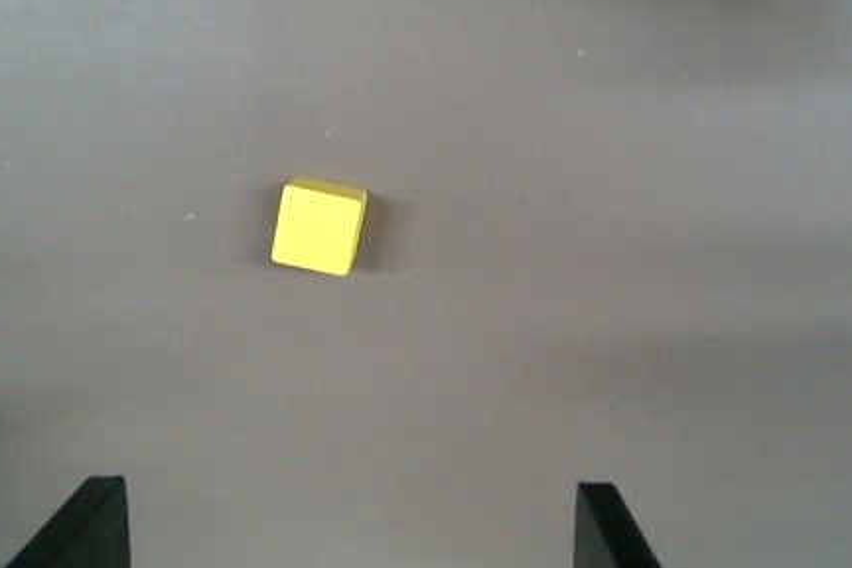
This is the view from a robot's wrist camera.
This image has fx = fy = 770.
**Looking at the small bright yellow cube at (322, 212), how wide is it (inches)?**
2.0

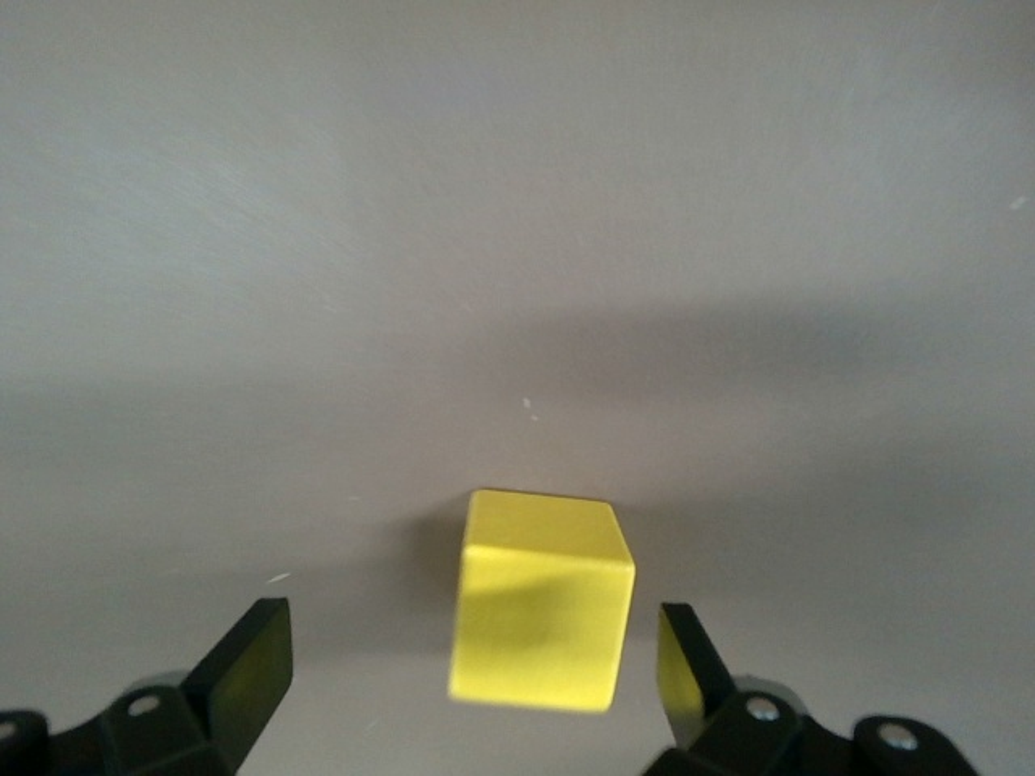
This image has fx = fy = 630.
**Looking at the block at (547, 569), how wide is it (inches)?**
1.9

